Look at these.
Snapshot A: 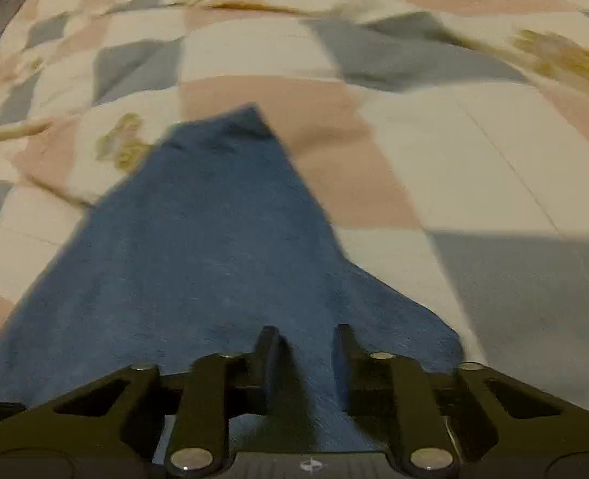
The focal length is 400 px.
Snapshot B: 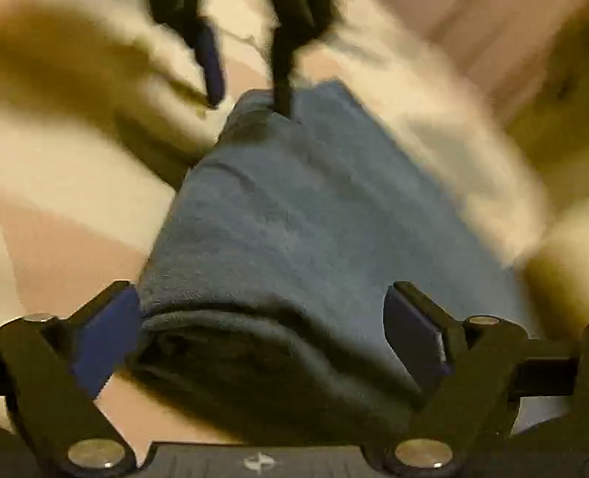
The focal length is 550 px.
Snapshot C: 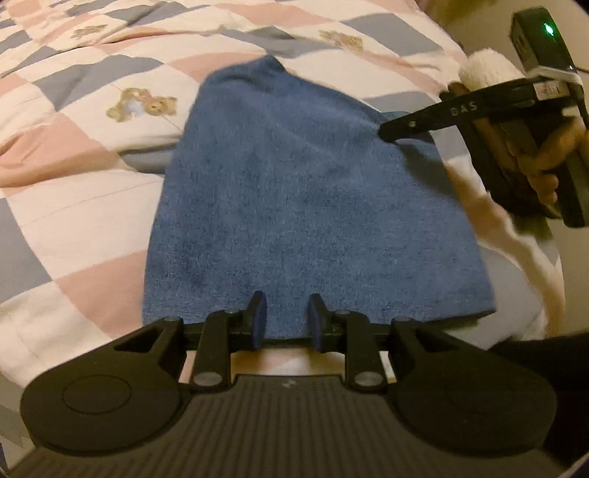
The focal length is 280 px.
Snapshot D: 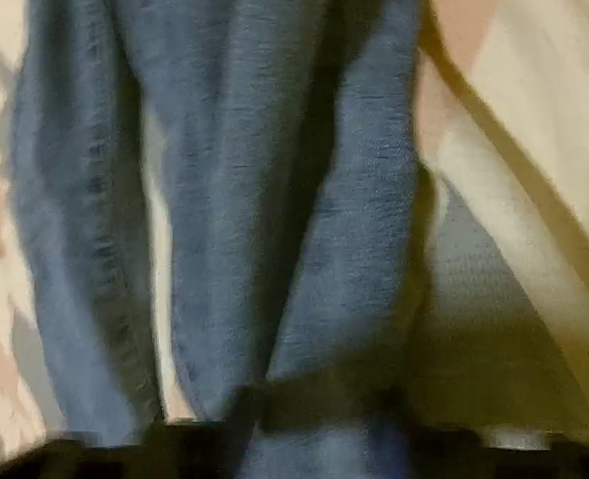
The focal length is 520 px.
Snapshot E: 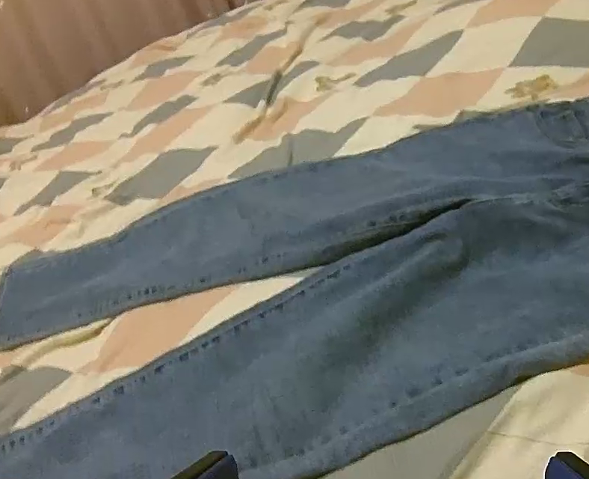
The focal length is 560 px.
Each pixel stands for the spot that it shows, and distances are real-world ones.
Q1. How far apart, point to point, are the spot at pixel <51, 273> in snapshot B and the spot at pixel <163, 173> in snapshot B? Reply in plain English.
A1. The Euclidean distance from the spot at pixel <51, 273> in snapshot B to the spot at pixel <163, 173> in snapshot B measures 0.098 m.

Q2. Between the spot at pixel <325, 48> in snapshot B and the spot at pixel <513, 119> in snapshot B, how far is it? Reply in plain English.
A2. A string stretched from the spot at pixel <513, 119> in snapshot B to the spot at pixel <325, 48> in snapshot B would measure 1.621 m.

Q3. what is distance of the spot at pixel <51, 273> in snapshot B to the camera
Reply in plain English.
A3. Judging by eye, the spot at pixel <51, 273> in snapshot B is 0.166 m from the camera.

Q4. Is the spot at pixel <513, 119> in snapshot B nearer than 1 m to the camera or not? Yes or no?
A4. No

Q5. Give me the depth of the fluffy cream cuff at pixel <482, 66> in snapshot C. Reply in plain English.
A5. The fluffy cream cuff at pixel <482, 66> in snapshot C sits 0.295 m from the camera.

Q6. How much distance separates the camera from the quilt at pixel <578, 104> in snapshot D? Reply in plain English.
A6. Measured from the camera, the quilt at pixel <578, 104> in snapshot D is 0.103 m away.

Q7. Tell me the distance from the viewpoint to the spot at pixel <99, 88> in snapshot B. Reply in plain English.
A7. The spot at pixel <99, 88> in snapshot B appears at a camera distance of 0.256 m.

